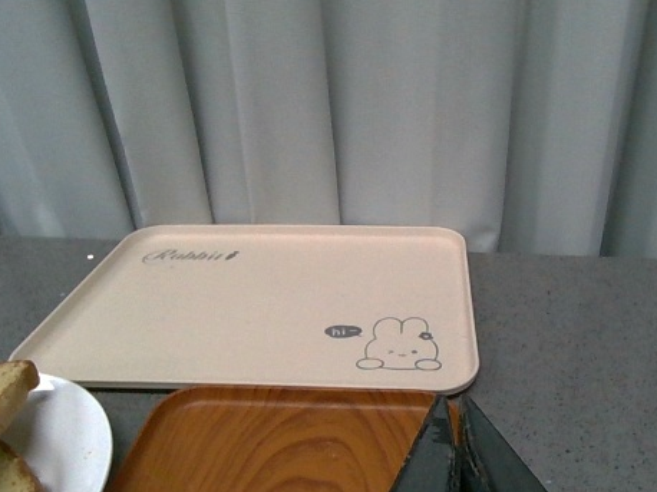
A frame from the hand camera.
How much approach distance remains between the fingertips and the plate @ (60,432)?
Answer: 19.7 centimetres
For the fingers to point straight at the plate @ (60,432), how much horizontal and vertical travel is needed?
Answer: 22.6 centimetres to the left, then 20.4 centimetres down
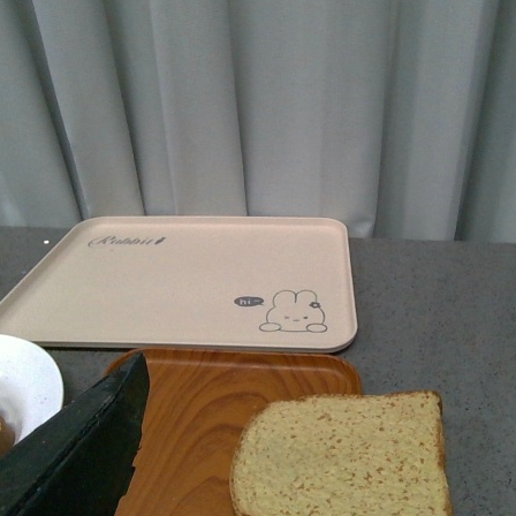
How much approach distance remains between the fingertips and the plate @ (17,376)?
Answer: 20.5 centimetres
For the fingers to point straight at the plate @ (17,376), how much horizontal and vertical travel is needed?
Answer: 23.8 centimetres to the left, then 20.5 centimetres down
